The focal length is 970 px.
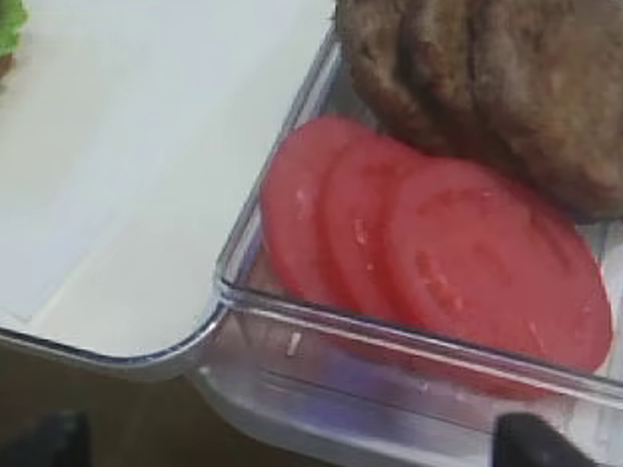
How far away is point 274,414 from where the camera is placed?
0.990 ft

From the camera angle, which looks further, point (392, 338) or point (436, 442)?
point (436, 442)

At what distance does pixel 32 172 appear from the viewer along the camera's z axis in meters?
0.366

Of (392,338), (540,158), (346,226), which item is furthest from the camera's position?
(540,158)

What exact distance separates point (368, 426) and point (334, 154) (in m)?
0.085

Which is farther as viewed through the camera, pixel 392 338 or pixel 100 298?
pixel 100 298

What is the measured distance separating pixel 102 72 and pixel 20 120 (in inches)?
1.54

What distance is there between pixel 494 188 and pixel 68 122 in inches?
6.67

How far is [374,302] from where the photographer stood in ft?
0.902

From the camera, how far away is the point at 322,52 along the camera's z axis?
334 millimetres

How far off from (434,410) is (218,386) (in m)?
0.069

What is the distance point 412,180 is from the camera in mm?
304

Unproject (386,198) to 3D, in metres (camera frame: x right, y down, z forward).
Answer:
(0.023, -0.011, 0.299)

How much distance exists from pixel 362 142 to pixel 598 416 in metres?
0.111

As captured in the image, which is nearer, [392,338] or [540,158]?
[392,338]

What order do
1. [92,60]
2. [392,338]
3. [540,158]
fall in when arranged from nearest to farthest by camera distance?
[392,338] < [540,158] < [92,60]

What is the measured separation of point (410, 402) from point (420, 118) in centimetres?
9.5

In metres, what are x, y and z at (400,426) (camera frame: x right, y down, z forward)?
(0.027, 0.059, 0.296)

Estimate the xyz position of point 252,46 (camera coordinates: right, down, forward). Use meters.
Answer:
(-0.024, -0.077, 0.407)

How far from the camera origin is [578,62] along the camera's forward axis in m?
0.335

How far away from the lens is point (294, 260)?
0.278m

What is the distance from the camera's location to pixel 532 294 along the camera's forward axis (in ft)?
0.983

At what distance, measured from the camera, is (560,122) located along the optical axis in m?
0.311
